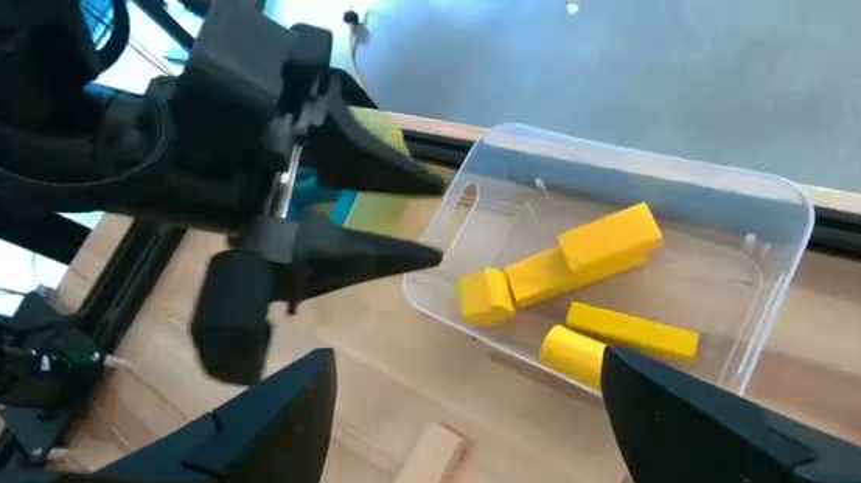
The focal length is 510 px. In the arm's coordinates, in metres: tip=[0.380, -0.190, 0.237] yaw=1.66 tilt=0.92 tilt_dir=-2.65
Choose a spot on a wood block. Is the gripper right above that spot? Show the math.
Wood block: at (421, 479)
Spot straight below the gripper: (629, 472)
Gap right in the picture ≈ -0.132 m
Gap up in the picture ≈ 0.000 m
Picture right, in the arm's axes = (cos(yaw), sin(yaw)) = (cos(1.66), sin(1.66)) = (-0.089, 0.996)
Picture up, in the arm's axes = (-sin(yaw), cos(yaw)) = (-0.996, -0.089)
Move = gap right × picture right + gap up × picture up = -0.132 × (-0.089, 0.996) + 0.000 × (-0.996, -0.089) = (0.012, -0.131) m
New position = tip + move = (0.380, -0.190) + (0.012, -0.131) = (0.392, -0.321) m
Distance to move = √(0.012² + (-0.131)²) = 0.132 m
Lined up (within 0.02 m)? 0.132 ≥ 0.02, so no
